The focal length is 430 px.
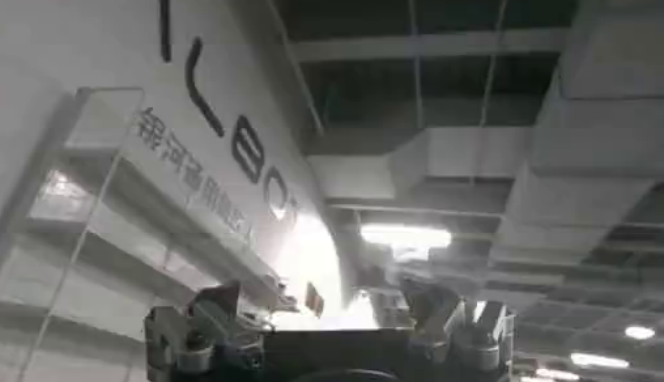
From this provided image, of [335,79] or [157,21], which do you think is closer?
[157,21]

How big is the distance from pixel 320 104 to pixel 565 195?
2992 millimetres

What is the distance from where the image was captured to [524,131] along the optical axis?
487.1cm

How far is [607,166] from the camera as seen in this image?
4320 millimetres

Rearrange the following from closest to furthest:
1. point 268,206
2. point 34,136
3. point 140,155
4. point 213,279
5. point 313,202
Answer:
point 34,136 < point 140,155 < point 213,279 < point 268,206 < point 313,202

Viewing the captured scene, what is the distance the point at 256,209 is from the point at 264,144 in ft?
2.083

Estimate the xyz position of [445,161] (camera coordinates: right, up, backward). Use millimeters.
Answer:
(1443, 379, -5683)

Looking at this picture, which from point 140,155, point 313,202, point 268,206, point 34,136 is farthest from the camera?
point 313,202

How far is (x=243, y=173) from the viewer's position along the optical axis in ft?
12.252

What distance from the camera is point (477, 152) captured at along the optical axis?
537.3cm

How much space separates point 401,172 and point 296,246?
165.6 centimetres

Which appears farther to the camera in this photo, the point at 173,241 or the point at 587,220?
the point at 587,220

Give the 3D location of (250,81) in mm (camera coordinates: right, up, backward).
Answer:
(-727, 961, -3776)

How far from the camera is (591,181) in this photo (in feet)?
15.001

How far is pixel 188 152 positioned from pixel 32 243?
52.48 inches

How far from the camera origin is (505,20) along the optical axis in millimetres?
3785

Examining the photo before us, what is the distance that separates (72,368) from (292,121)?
352.3cm

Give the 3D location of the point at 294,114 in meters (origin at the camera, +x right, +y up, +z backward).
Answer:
(-0.443, 0.886, -5.013)

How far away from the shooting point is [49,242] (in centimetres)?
169.2

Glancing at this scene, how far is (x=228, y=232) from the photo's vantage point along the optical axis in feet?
11.367

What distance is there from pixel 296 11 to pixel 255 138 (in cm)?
151.4

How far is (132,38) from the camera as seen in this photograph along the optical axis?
2.257m

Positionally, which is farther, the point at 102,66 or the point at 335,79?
the point at 335,79
